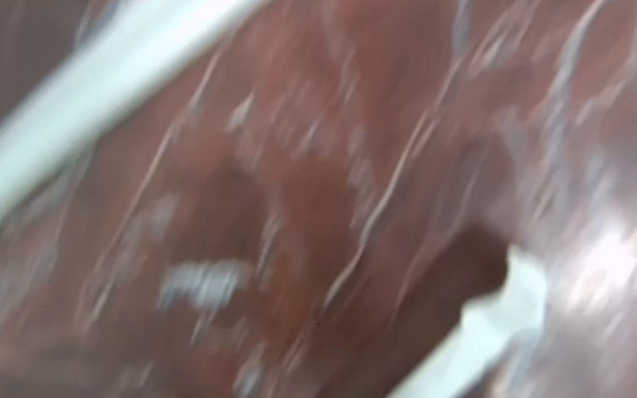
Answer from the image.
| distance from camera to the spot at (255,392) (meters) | 0.098 |
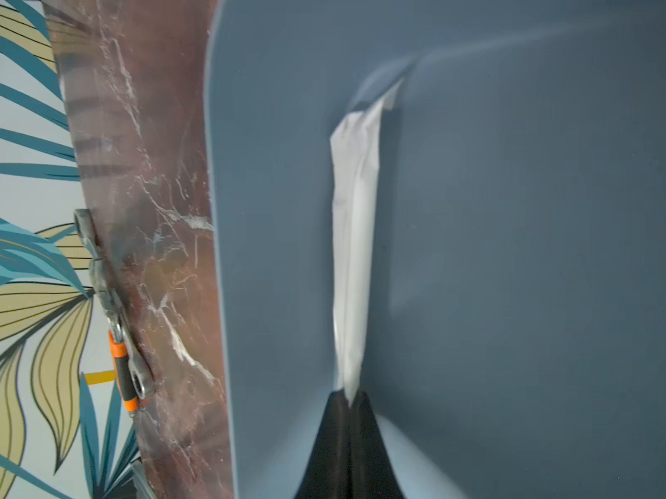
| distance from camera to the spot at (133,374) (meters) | 0.314 |
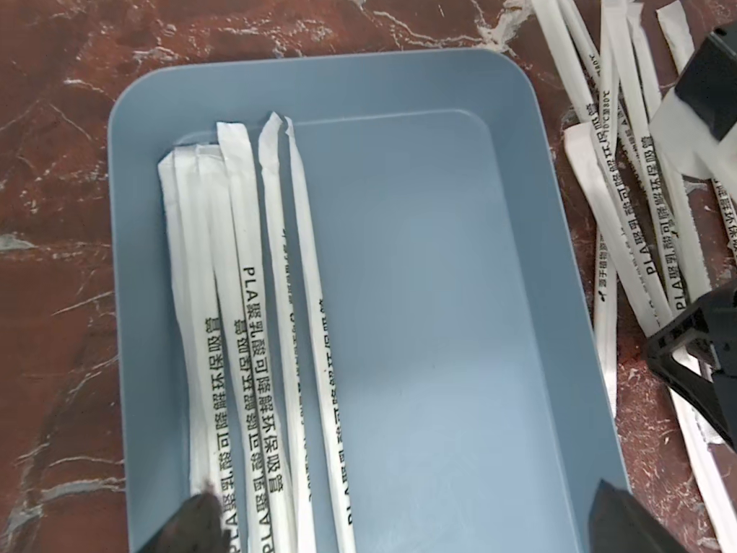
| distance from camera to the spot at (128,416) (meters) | 0.190 |
